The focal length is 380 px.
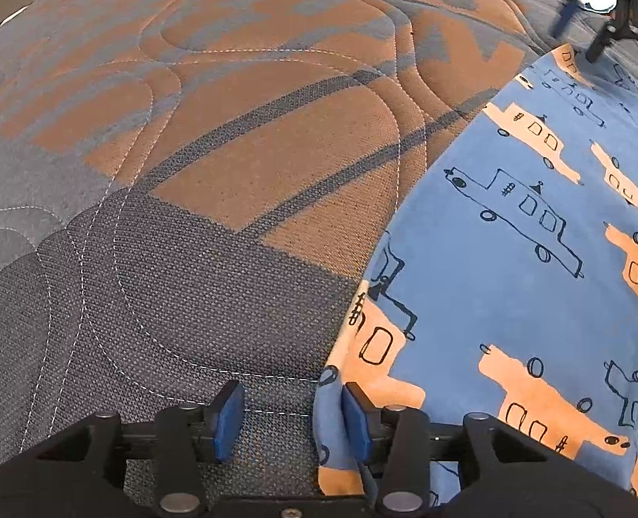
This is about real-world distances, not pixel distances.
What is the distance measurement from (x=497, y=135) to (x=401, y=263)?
0.456 ft

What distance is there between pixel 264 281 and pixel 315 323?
0.03 m

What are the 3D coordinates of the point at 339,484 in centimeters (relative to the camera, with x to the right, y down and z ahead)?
(0.9, 8.3, 12.2)

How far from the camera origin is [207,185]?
0.656 feet

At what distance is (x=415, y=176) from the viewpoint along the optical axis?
0.694 ft

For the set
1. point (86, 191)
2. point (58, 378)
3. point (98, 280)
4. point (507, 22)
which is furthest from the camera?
point (507, 22)

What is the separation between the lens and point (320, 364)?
15.7 centimetres

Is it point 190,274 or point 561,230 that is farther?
point 561,230

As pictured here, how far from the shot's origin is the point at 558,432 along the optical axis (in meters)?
0.14

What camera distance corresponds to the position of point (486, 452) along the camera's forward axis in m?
0.07

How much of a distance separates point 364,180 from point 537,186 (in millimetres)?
119

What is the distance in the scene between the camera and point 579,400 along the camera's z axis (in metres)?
0.15

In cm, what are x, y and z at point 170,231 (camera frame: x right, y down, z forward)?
(-7.6, -1.6, 18.5)

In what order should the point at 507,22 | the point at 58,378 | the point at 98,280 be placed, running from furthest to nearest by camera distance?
the point at 507,22, the point at 98,280, the point at 58,378

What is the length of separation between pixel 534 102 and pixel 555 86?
64 mm

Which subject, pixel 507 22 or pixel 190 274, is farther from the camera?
pixel 507 22

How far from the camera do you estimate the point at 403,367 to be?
0.15m

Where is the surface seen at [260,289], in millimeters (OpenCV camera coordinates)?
(-27, 14, 172)

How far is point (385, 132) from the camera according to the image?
0.748 ft

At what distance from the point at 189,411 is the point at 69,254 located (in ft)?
0.45

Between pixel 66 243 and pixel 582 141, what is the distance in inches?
15.12

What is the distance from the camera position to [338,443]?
0.13 m

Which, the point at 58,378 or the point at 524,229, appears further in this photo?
the point at 524,229
